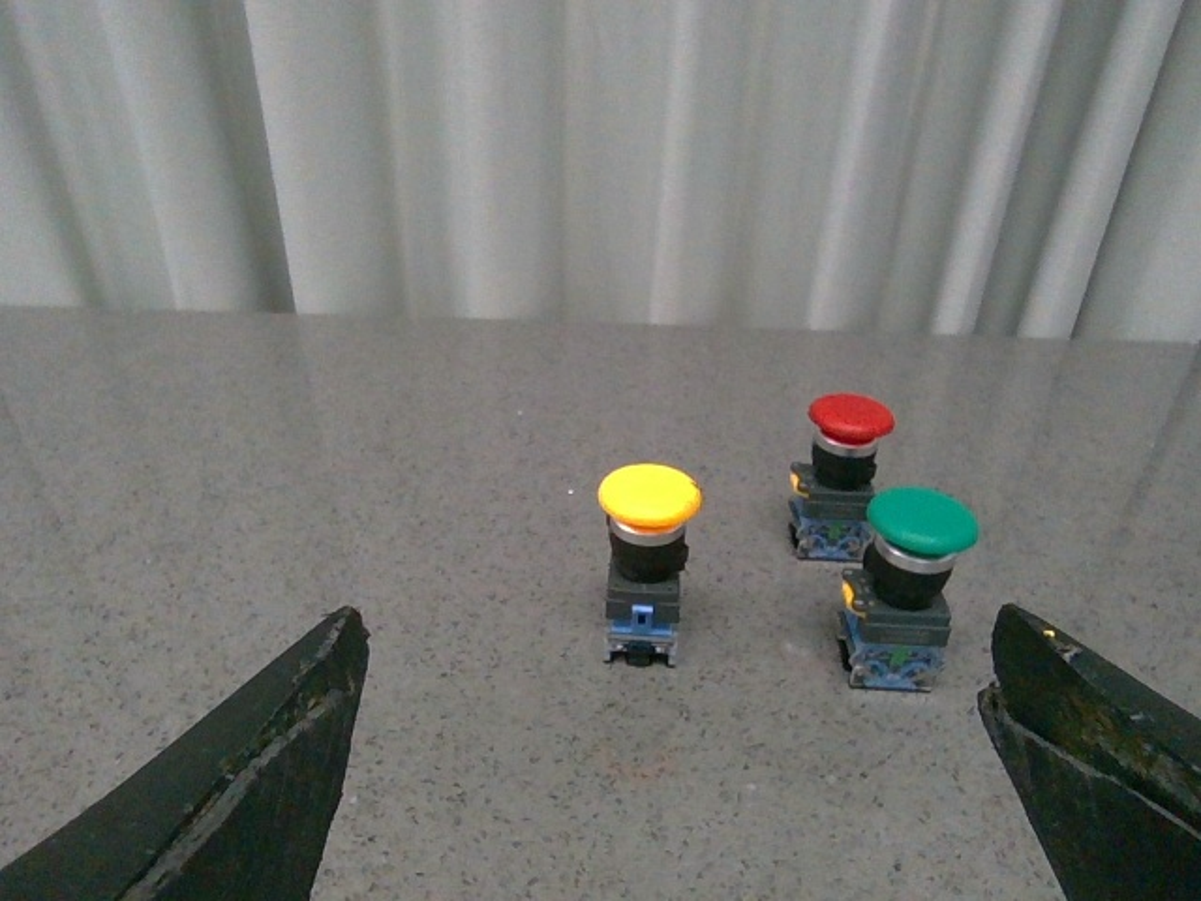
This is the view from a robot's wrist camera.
(1) Which of the image's two halves, left or right, should you print if you want the red button at (x=849, y=417) out of the print?
Solution: Left
(2) If a spotlight sweeping sideways lit the yellow button at (x=644, y=496) first and then the green button at (x=920, y=520), which way was it moving, right or left?
Solution: Right
(3) Supposing the image were spun a quarter turn twice, would the green button at (x=920, y=520) lie to the left or right of the yellow button at (x=644, y=496)?
Solution: Left
